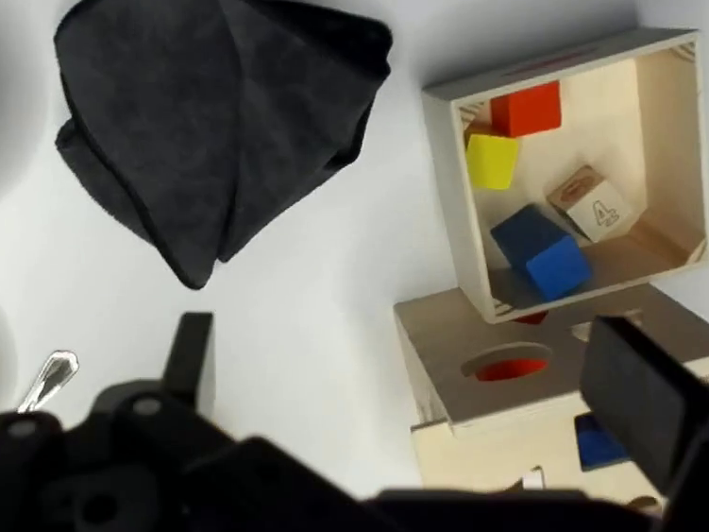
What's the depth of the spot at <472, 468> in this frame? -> Seen from the camera, the spot at <472, 468> lies at a depth of 36.1 centimetres.
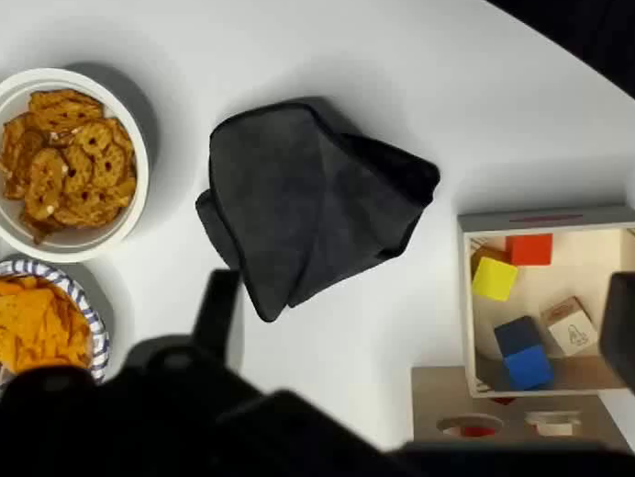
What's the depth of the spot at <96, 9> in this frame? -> Seen from the camera, the spot at <96, 9> lies at a depth of 55.3 centimetres.
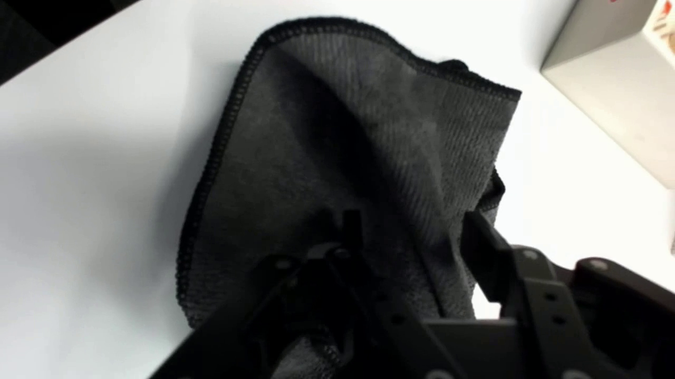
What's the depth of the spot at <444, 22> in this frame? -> Seen from the camera, the spot at <444, 22> lies at a depth of 21.7 centimetres.
